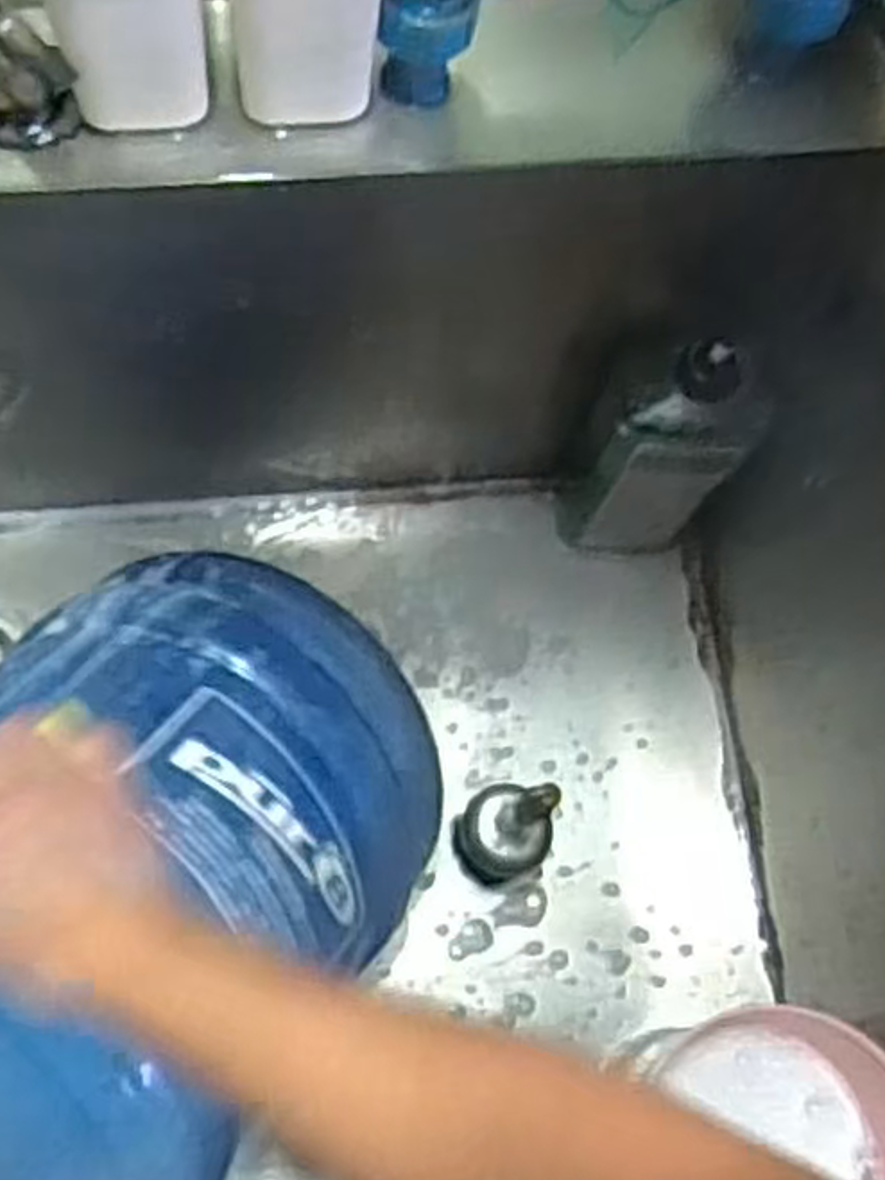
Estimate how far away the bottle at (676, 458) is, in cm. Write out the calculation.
Edge pixels: (716, 336), (621, 554)
Actual size: about 14.8 cm
Size in the image = sqrt((716 - 621)^2 + (554 - 336)^2) = 238 px
Focal length: about 1260 px
Distance from the camera = focal length * actual size / size in the image = 1260 * 14.8 / 238 = 78.4 cm
